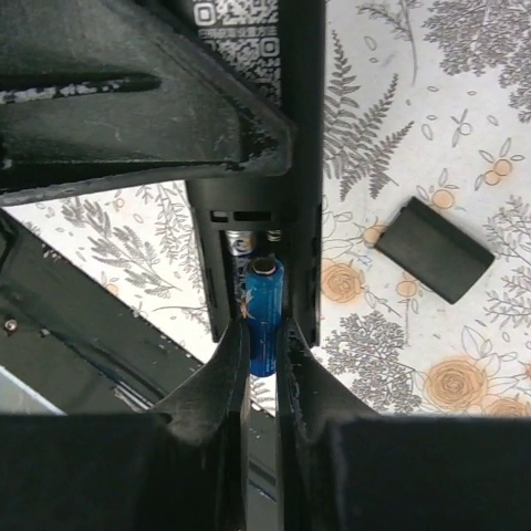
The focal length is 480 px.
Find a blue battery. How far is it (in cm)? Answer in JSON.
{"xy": [262, 311], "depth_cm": 13.4}
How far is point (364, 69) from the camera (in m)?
0.274
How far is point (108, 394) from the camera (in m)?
0.382
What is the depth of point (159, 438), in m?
0.039
